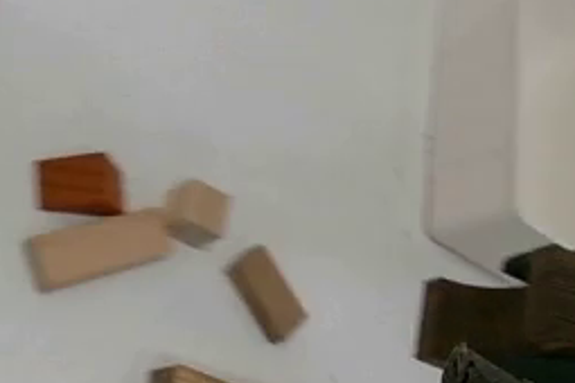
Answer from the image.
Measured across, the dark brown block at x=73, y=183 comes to 4.6 cm.
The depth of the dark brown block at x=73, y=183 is 50.0 cm.
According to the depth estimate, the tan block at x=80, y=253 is 49.4 cm from the camera.
